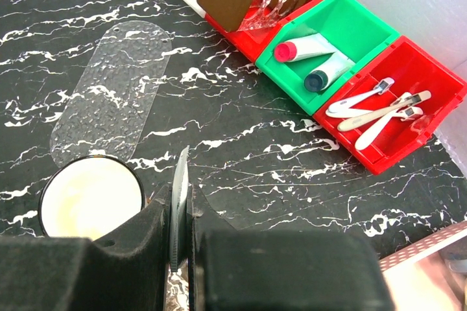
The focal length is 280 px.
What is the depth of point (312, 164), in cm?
40.9
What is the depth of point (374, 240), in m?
0.373
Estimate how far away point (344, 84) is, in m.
0.378
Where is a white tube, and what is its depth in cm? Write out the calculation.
Position in the image: (309, 46)
Endpoints: (302, 37), (307, 58)
Apparent size = √((307 - 302)² + (58 - 37)²) = 22 px
Physical size ≈ 3.2 cm
Distance = focal length · physical size / apparent size = 280 · 3.2 / 22 = 40.7 cm
